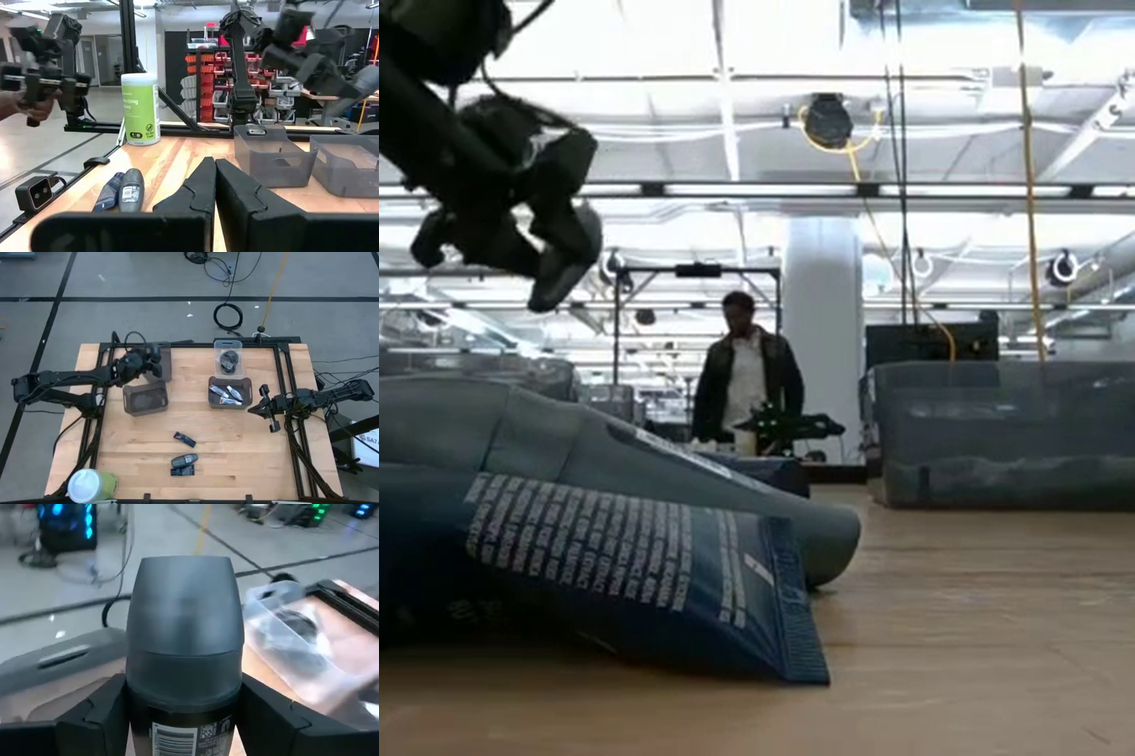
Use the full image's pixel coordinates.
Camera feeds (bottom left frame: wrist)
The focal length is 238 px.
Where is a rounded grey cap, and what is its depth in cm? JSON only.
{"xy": [181, 643], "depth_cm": 7.6}
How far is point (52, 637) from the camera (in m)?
1.533
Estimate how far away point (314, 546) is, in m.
3.154
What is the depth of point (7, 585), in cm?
180.8
